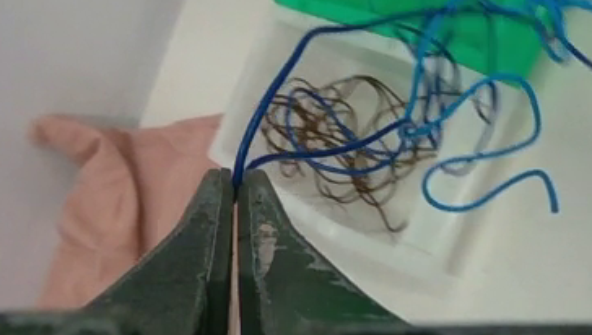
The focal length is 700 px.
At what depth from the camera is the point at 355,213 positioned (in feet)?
1.60

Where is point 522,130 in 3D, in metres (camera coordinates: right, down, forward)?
(0.133, -0.022, 0.422)

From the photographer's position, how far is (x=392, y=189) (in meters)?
0.47

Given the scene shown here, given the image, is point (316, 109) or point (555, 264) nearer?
point (555, 264)

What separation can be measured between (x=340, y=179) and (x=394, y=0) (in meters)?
0.14

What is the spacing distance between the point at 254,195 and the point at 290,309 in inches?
1.77

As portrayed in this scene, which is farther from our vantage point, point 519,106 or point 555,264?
point 519,106

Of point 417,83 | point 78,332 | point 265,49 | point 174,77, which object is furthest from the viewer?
point 174,77

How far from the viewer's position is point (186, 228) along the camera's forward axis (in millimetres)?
107

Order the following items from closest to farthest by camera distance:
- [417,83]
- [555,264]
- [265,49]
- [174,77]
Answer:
1. [555,264]
2. [417,83]
3. [265,49]
4. [174,77]

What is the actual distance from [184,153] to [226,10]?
14.8 cm

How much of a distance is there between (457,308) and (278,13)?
0.22m

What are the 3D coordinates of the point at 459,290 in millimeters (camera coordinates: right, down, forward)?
(95, 71, 431)

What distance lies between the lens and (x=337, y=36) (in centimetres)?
44.4

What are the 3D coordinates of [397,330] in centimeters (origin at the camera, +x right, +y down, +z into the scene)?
(0.5, 0.8, 3.4)

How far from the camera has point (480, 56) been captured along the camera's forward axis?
39.5cm

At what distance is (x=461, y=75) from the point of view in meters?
0.40

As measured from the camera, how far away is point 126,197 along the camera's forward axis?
26.02 inches

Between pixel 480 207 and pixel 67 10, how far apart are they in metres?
0.47

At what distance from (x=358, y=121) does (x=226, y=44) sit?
20.5 cm

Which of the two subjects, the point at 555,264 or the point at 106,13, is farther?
the point at 106,13

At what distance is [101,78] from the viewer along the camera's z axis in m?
0.73

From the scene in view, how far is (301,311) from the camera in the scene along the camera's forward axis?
7.8 centimetres
